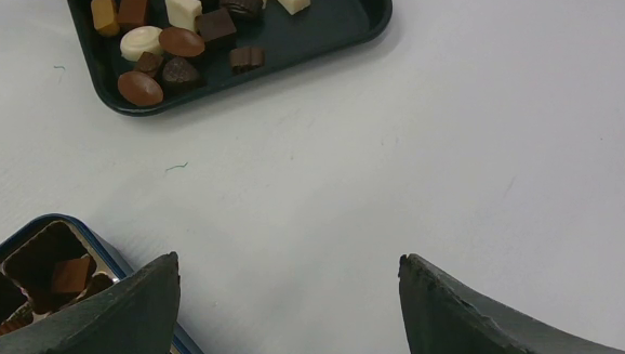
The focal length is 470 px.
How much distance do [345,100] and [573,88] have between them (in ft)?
0.604

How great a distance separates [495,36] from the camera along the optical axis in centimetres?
40.6

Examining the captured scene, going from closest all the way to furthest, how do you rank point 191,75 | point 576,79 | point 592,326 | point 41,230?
point 41,230 → point 592,326 → point 191,75 → point 576,79

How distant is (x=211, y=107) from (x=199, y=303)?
15.1 cm

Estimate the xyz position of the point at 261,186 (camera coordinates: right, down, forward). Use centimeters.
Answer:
(-3.7, 0.7, 33.7)

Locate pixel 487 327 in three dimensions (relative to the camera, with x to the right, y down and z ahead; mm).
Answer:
(32, 28, 86)

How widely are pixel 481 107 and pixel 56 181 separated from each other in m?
0.326

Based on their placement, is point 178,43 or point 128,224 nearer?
point 128,224

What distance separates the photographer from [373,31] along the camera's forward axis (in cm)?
37.7

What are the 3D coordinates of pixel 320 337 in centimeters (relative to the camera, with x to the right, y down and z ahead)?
(0.5, 10.3, 29.4)

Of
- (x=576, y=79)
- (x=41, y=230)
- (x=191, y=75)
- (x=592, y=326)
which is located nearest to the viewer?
(x=41, y=230)

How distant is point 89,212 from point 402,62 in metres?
0.268

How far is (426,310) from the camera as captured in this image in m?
0.117

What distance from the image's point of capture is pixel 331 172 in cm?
34.5

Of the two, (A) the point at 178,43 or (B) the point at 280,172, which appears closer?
(B) the point at 280,172

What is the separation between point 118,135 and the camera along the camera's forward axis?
1.147 ft

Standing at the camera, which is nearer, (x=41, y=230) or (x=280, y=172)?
(x=41, y=230)

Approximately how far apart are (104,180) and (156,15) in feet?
0.490

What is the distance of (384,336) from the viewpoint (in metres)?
0.297

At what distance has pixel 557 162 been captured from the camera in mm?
357

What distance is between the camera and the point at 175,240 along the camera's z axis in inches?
12.47

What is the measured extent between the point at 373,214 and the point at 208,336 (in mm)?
139

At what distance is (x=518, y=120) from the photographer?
37.1cm
